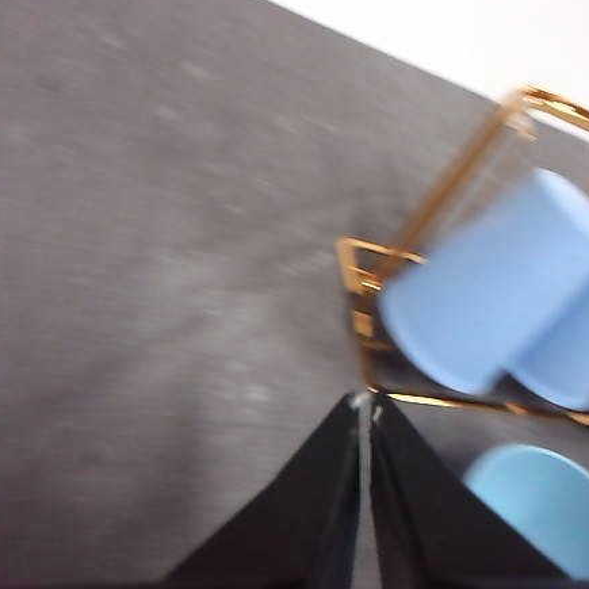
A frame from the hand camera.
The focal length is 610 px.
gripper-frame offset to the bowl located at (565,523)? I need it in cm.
Shift 10.4 centimetres right, 17.0 centimetres down and 15.2 centimetres forward.
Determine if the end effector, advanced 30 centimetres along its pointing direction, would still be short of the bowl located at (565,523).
nope
